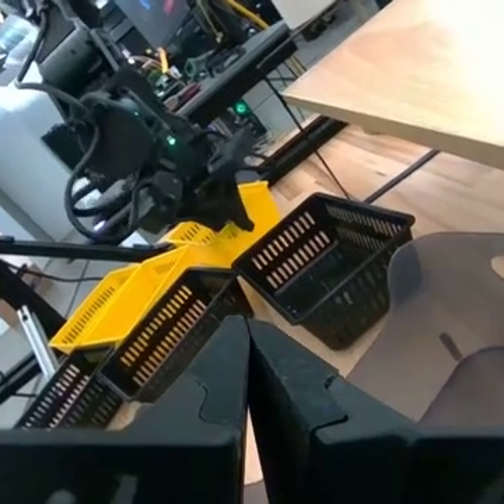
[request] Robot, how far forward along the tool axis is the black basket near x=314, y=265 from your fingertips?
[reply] 33.2 cm
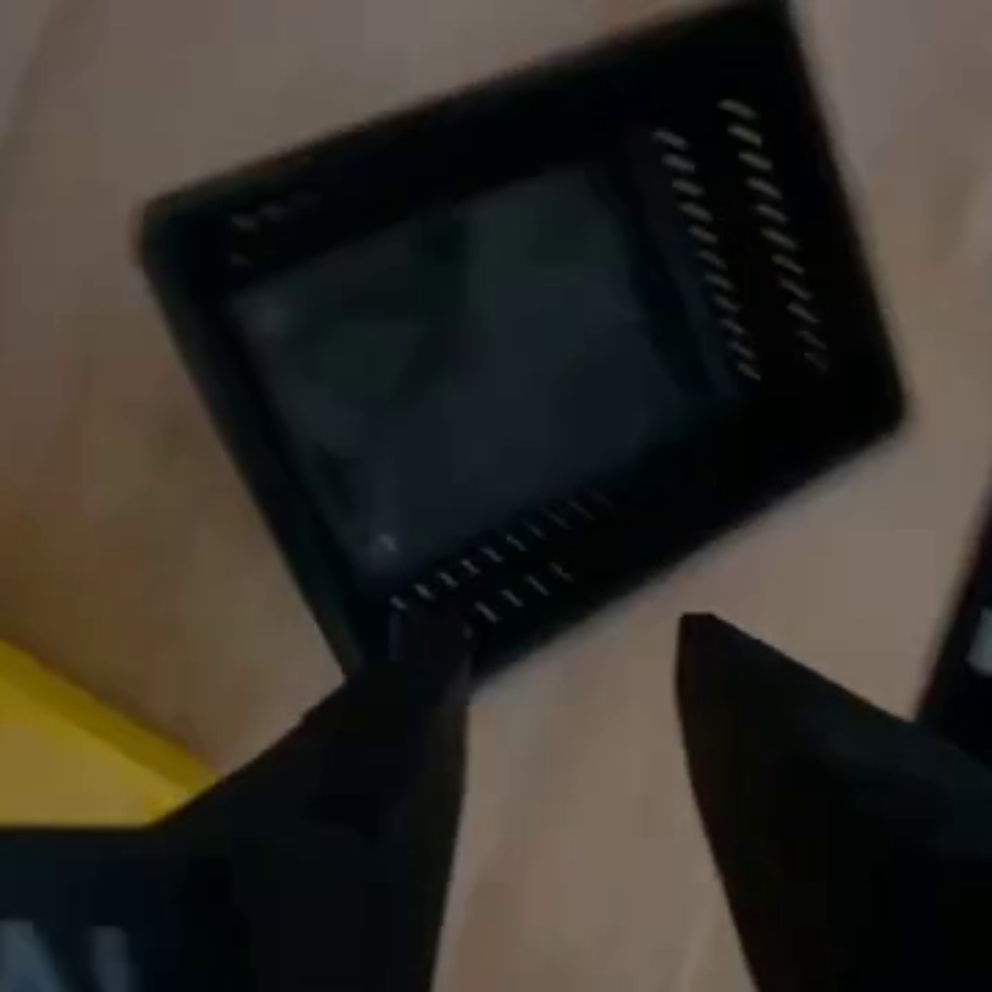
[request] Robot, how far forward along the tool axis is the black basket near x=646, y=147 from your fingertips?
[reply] 18.3 cm
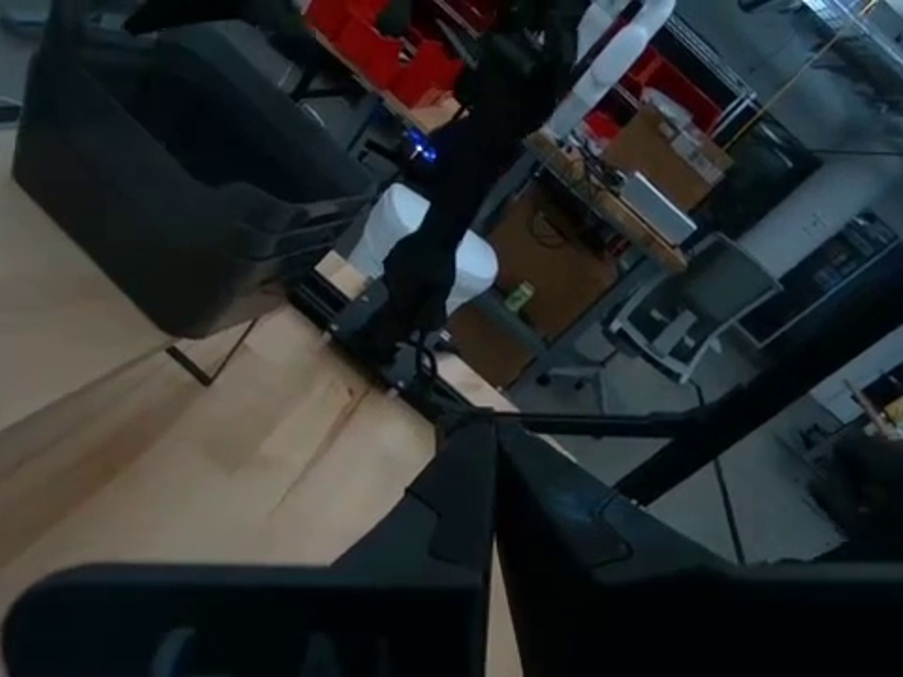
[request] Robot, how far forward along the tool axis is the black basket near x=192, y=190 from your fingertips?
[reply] 26.3 cm
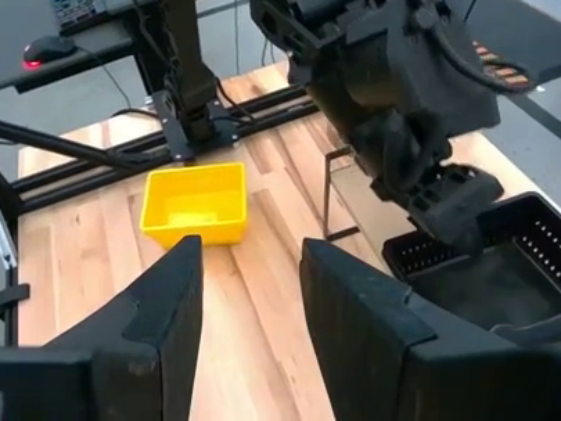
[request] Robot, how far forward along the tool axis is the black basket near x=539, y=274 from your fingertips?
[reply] 27.2 cm
